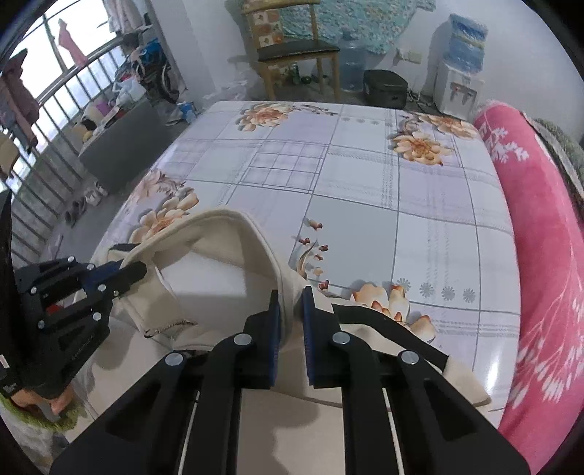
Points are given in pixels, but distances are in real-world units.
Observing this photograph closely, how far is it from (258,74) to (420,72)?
45.94 inches

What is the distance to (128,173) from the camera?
1124mm

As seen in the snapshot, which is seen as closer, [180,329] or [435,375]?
[435,375]

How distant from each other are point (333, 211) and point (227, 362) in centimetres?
20.1

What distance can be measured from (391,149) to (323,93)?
1.317 m

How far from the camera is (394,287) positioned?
18.7 cm

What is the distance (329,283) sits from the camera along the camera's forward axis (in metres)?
0.200

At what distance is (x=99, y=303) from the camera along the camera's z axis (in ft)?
0.371

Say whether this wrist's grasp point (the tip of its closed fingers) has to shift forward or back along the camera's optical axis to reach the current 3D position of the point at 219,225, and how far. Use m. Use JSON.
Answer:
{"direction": "forward", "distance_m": 0.039}

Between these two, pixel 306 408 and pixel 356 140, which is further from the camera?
pixel 356 140

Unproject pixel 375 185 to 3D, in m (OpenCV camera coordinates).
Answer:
(0.102, -0.067, 0.247)

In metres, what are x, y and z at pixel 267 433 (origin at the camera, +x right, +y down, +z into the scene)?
(-0.015, 0.133, 0.114)

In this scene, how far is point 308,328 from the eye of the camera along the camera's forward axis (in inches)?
3.30

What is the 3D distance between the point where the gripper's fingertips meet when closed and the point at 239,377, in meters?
0.070

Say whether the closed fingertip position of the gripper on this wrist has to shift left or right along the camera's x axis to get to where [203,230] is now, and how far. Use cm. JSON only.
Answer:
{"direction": "left", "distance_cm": 7.0}

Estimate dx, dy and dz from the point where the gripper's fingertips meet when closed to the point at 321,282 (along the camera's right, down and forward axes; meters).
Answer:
(0.028, 0.001, 0.073)

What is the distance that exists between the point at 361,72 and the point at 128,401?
1.650 metres

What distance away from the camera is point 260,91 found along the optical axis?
128.3 centimetres

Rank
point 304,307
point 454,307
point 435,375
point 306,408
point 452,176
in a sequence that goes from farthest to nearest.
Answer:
point 452,176 → point 454,307 → point 306,408 → point 304,307 → point 435,375

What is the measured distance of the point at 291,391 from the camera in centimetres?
14.0

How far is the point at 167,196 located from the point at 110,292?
0.202 meters

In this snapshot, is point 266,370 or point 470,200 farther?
point 470,200

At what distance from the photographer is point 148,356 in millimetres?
166

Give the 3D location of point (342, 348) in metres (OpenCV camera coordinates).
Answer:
(0.018, 0.036, 0.070)

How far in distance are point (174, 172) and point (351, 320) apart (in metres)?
0.335

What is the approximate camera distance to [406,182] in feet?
0.794

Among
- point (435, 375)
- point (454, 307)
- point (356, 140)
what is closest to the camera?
point (435, 375)
